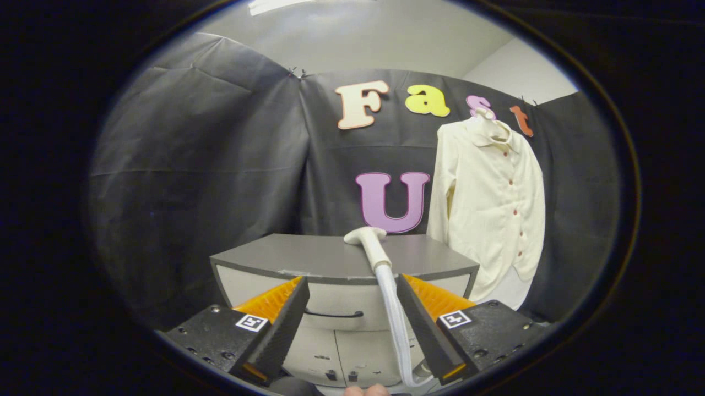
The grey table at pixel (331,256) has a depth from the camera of 36.5 cm.
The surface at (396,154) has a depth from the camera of 76.4 cm.
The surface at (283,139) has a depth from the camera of 65.2 cm.
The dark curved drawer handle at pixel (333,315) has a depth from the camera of 25.3 cm.
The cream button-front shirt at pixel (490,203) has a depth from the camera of 38.8 cm.
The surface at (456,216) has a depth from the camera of 40.5 cm.
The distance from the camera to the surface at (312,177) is 75.0 cm.
